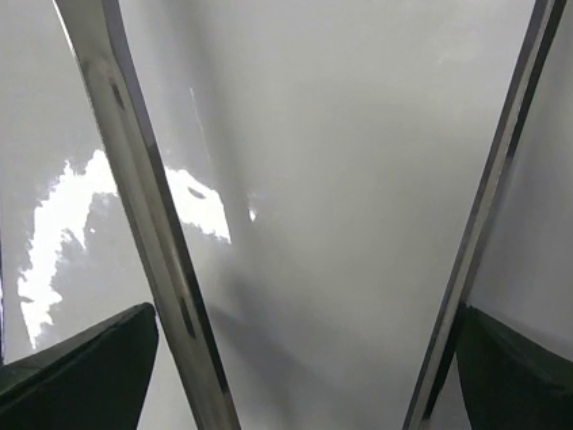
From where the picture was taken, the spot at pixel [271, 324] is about 15.9 centimetres away.
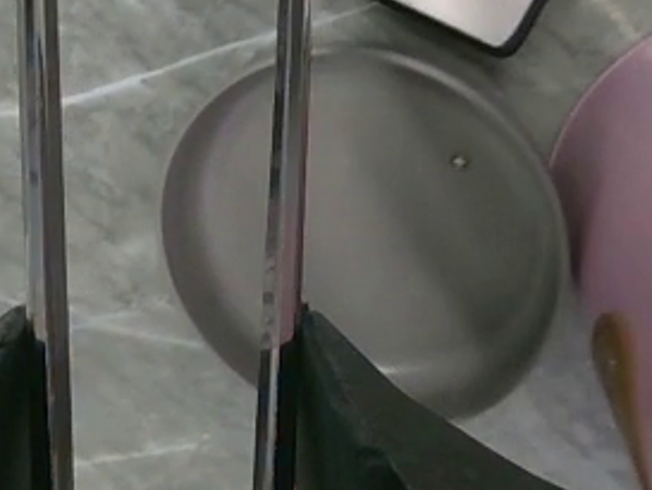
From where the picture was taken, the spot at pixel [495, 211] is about 26.1 centimetres away.
